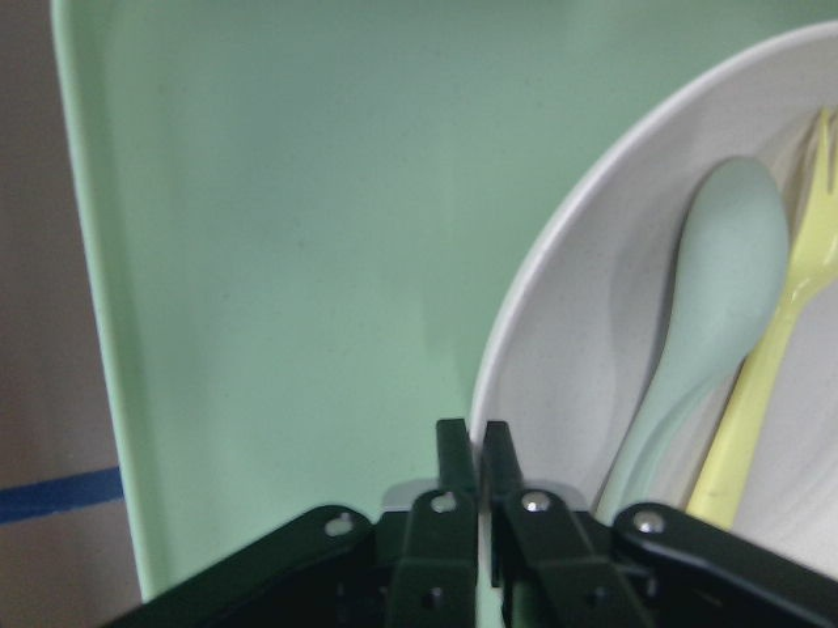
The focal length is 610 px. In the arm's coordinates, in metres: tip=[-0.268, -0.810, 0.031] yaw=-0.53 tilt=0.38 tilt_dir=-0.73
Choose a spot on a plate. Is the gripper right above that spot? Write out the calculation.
Plate: at (571, 353)
Spot straight below the gripper: (430, 411)
Gap right in the picture ≈ 0.035 m
Gap up in the picture ≈ 0.021 m
Picture right, in the arm's axes = (cos(yaw), sin(yaw)) = (cos(-0.53), sin(-0.53)) = (0.863, -0.506)
Picture up, in the arm's axes = (-sin(yaw), cos(yaw)) = (0.506, 0.863)
Move = gap right * picture right + gap up * picture up = 0.035 * (0.863, -0.506) + 0.021 * (0.506, 0.863) = (0.041, 0.000) m
New position = tip + move = (-0.268, -0.810) + (0.041, 0.000) = (-0.227, -0.810) m
Distance to move = sqrt(0.041^2 + 0.000^2) = 0.041 m
Lined up (within 0.02 m)? 0.041 >= 0.02, so no
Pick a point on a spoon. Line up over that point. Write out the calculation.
Spoon: at (735, 238)
Spot straight below the gripper: (430, 411)
Gap right in the picture ≈ 0.077 m
Gap up in the picture ≈ 0.052 m
Picture right, in the arm's axes = (cos(yaw), sin(yaw)) = (cos(-0.53), sin(-0.53)) = (0.863, -0.506)
Picture up, in the arm's axes = (-sin(yaw), cos(yaw)) = (0.506, 0.863)
Move = gap right * picture right + gap up * picture up = 0.077 * (0.863, -0.506) + 0.052 * (0.506, 0.863) = (0.093, 0.006) m
New position = tip + move = (-0.268, -0.810) + (0.093, 0.006) = (-0.175, -0.804) m
Distance to move = sqrt(0.093^2 + 0.006^2) = 0.093 m
Already lined up (within 0.02 m)? 0.093 >= 0.02, so no
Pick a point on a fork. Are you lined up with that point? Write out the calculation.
Fork: at (813, 261)
Spot straight below the gripper: (430, 411)
Gap right in the picture ≈ 0.116 m
Gap up in the picture ≈ 0.041 m
Picture right, in the arm's axes = (cos(yaw), sin(yaw)) = (cos(-0.53), sin(-0.53)) = (0.863, -0.506)
Picture up, in the arm's axes = (-sin(yaw), cos(yaw)) = (0.506, 0.863)
Move = gap right * picture right + gap up * picture up = 0.116 * (0.863, -0.506) + 0.041 * (0.506, 0.863) = (0.121, -0.023) m
New position = tip + move = (-0.268, -0.810) + (0.121, -0.023) = (-0.147, -0.833) m
Distance to move = sqrt(0.121^2 + (-0.023)^2) = 0.123 m
Lined up (within 0.02 m)? 0.123 >= 0.02, so no
